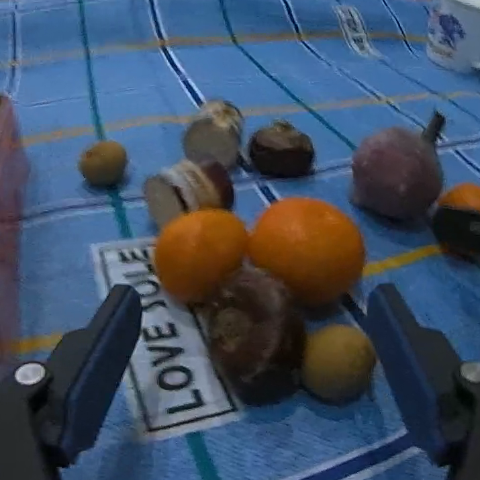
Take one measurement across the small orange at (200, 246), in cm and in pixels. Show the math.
Actual size ≈ 4.1 cm
Edges: (161, 284), (235, 215)
Apparent size = √((235 - 161)² + (284 - 215)²) = 101 px
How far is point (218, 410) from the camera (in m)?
0.124
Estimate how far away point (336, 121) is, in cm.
30.0
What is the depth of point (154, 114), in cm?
28.8
